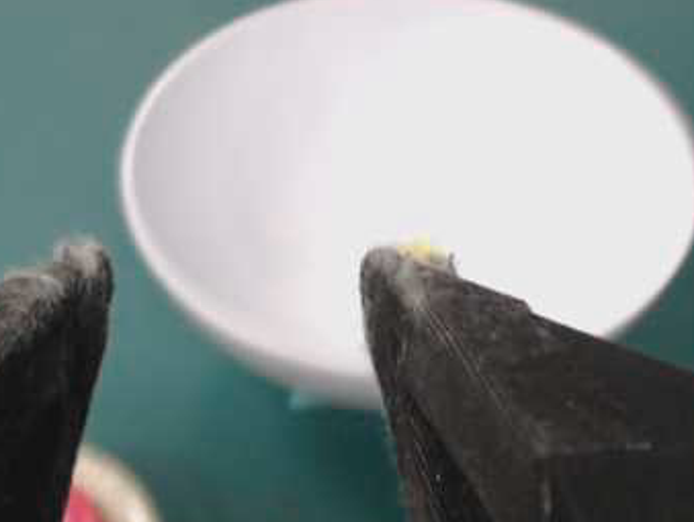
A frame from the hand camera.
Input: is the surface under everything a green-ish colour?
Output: Yes, the surface is a teal green.
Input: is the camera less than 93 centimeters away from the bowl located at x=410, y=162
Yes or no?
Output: yes
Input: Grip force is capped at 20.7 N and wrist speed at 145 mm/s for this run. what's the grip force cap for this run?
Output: The grip force cap is 20.7 N.
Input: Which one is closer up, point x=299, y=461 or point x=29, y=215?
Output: point x=299, y=461
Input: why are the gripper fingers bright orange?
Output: They're not, they're black.
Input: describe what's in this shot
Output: Two worn black gripper fingers are open in front of a white bowl on a teal green surface, with part of a round, pale-rimmed item with red inside at the bottom left.
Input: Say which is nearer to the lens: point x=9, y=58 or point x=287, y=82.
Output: point x=287, y=82
